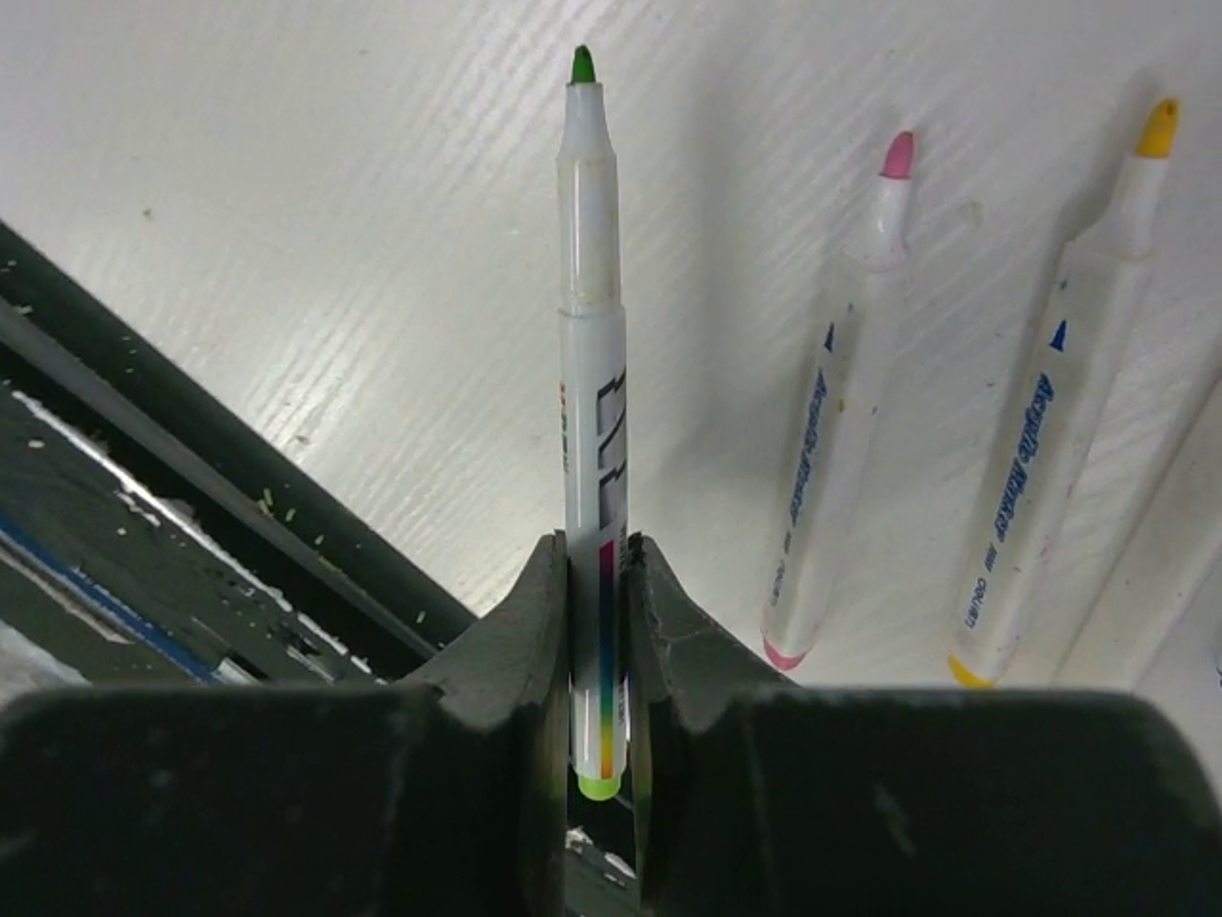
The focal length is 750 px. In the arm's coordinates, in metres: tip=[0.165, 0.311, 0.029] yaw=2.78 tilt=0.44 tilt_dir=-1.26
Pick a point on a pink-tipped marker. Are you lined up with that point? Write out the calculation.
Pink-tipped marker: pixel (898, 167)
Spot straight below the gripper: (626, 493)
Error right in the image ≈ 0.043 m
Error up in the image ≈ 0.072 m
Image right, in the arm's axes = (cos(yaw), sin(yaw)) = (cos(2.78), sin(2.78)) = (-0.935, 0.354)
Image up, in the arm's axes = (-sin(yaw), cos(yaw)) = (-0.354, -0.935)
Move = error right × image right + error up × image up = 0.043 × (-0.935, 0.354) + 0.072 × (-0.354, -0.935) = (-0.066, -0.052) m
New position = tip + move = (0.165, 0.311) + (-0.066, -0.052) = (0.099, 0.259) m
Length of the move = √((-0.066)² + (-0.052)²) = 0.084 m
Lined up (within 0.02 m)? 0.084 ≥ 0.02, so no
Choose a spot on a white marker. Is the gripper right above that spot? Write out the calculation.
White marker: pixel (1041, 447)
Spot straight below the gripper: (626, 493)
Error right in the image ≈ 0.074 m
Error up in the image ≈ 0.029 m
Image right, in the arm's axes = (cos(yaw), sin(yaw)) = (cos(2.78), sin(2.78)) = (-0.935, 0.354)
Image up, in the arm's axes = (-sin(yaw), cos(yaw)) = (-0.354, -0.935)
Move = error right × image right + error up × image up = 0.074 × (-0.935, 0.354) + 0.029 × (-0.354, -0.935) = (-0.079, -0.001) m
New position = tip + move = (0.165, 0.311) + (-0.079, -0.001) = (0.086, 0.310) m
Length of the move = √((-0.079)² + (-0.001)²) = 0.079 m
Lined up (within 0.02 m)? 0.079 ≥ 0.02, so no
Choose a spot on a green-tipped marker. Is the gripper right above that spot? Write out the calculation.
Green-tipped marker: pixel (583, 65)
Spot straight below the gripper: (626, 493)
Error right in the image ≈ -0.001 m
Error up in the image ≈ 0.085 m
Image right, in the arm's axes = (cos(yaw), sin(yaw)) = (cos(2.78), sin(2.78)) = (-0.935, 0.354)
Image up, in the arm's axes = (-sin(yaw), cos(yaw)) = (-0.354, -0.935)
Move = error right × image right + error up × image up = -0.001 × (-0.935, 0.354) + 0.085 × (-0.354, -0.935) = (-0.029, -0.080) m
New position = tip + move = (0.165, 0.311) + (-0.029, -0.080) = (0.136, 0.231) m
Length of the move = √((-0.029)² + (-0.080)²) = 0.085 m
Lined up (within 0.02 m)? 0.085 ≥ 0.02, so no
